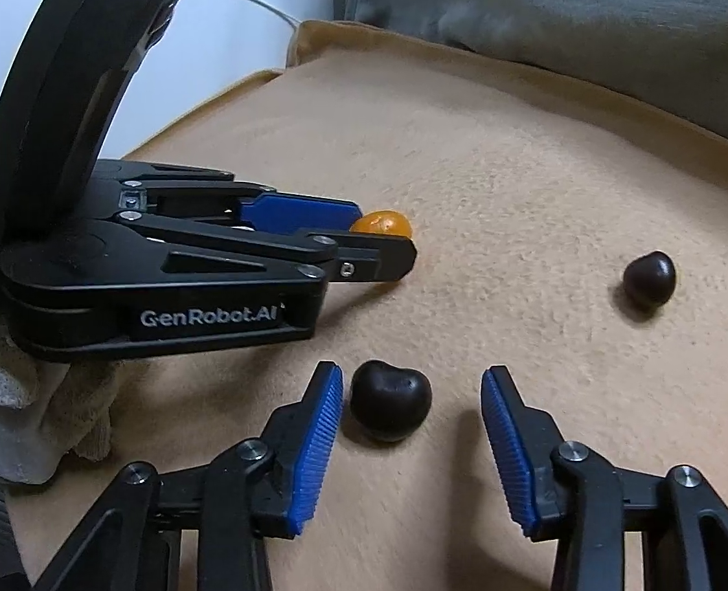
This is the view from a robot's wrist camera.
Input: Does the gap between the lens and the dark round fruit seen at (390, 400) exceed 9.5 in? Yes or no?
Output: No.
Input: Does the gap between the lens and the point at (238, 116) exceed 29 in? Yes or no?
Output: No.
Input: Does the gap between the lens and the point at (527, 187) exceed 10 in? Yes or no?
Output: No.
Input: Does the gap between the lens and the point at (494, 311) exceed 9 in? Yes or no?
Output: No.
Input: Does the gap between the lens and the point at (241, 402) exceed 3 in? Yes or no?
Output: Yes.
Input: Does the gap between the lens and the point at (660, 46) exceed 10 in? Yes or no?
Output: No.
